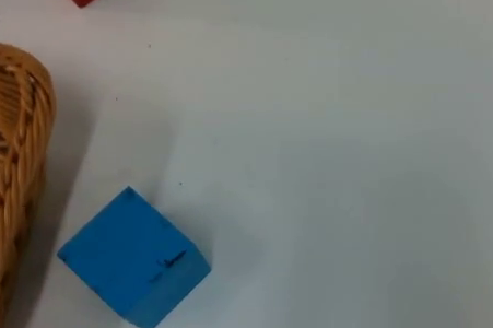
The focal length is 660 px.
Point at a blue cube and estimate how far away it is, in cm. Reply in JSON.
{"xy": [136, 256], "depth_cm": 32.7}
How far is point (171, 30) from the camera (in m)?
0.427
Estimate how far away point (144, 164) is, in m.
0.398
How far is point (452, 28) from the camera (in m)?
0.422
